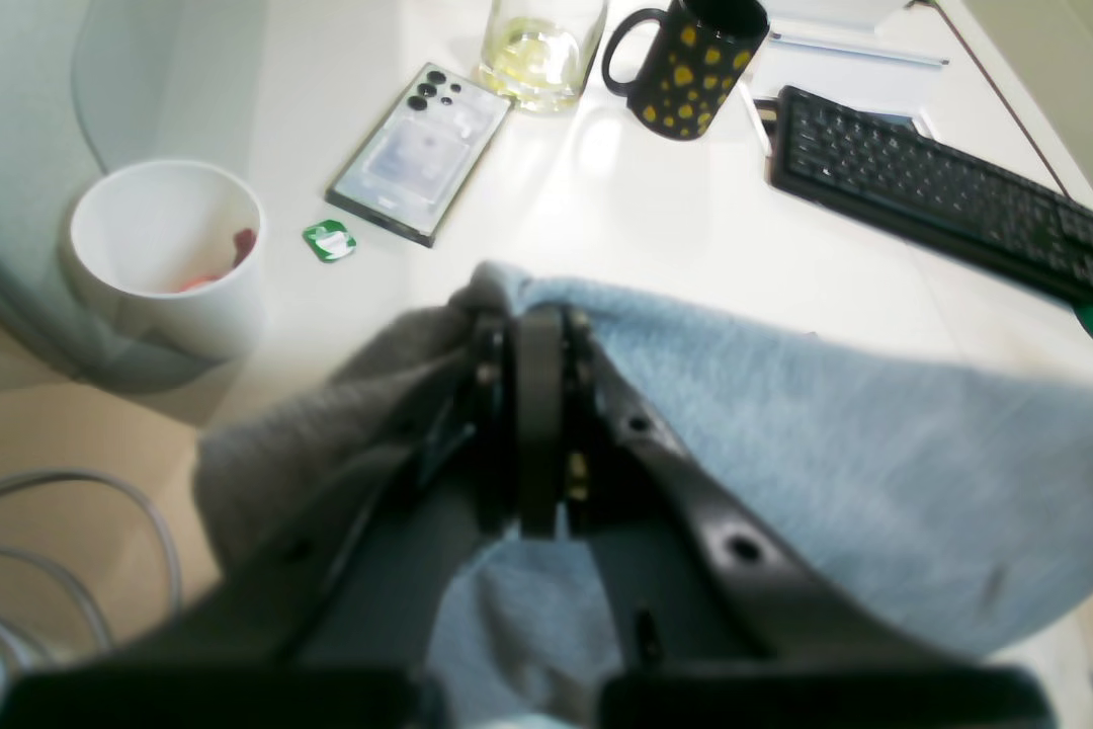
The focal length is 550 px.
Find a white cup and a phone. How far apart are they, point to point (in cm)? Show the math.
White cup: pixel (164, 253), depth ≈ 29.2 cm
Phone: pixel (421, 151), depth ≈ 41.6 cm
Gap in the image plane ≈ 15.3 cm
Depth gap = 41.6 - 29.2 = 12.4 cm
Distance = √(gap in the image plane² + depth gap²) = √(15.3² + 12.4²) = 19.7 cm
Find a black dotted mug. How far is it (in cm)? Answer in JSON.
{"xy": [689, 65], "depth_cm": 43.2}
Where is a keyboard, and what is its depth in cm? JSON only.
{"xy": [964, 201], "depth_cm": 52.2}
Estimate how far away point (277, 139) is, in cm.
40.3
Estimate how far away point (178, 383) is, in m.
0.313
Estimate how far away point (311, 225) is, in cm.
37.5
